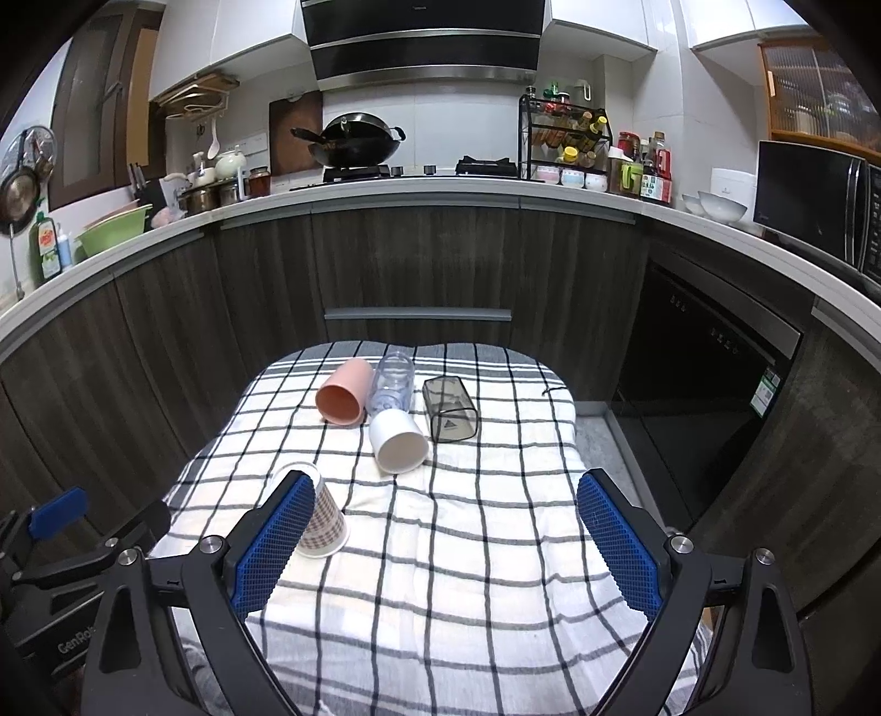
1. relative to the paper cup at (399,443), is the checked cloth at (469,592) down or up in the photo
down
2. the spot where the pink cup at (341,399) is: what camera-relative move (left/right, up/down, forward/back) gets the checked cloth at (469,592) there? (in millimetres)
186 to the left, 183 up, 221 forward
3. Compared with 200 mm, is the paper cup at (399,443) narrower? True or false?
true
